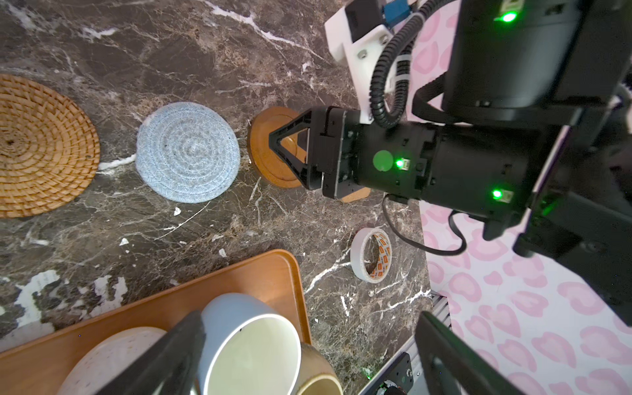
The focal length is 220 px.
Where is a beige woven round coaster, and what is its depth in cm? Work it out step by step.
Location: (49, 139)
Edge pixels: (49, 89), (49, 210)
Span in the image = 210 - 89 = 121 px
True span ≈ 9.7 cm
Distance from the camera = focal length * true span / span in the image = 220 * 9.7 / 121 = 17.6 cm
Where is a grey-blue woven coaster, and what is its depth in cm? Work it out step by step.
Location: (187, 148)
Edge pixels: (185, 202), (190, 102)
Span in the image = sqrt((190 - 185)^2 + (202 - 102)^2) = 100 px
True span ≈ 10.7 cm
Distance from the camera = focal length * true span / span in the image = 220 * 10.7 / 100 = 23.5 cm
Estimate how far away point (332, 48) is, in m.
0.186
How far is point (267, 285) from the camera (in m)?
0.296
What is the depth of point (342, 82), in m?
0.410
